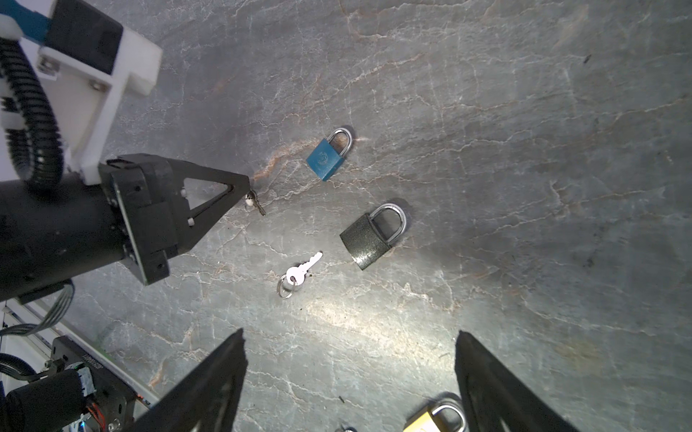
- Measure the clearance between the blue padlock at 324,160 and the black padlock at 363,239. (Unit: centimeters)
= 4.3
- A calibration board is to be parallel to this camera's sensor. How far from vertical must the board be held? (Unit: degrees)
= 67
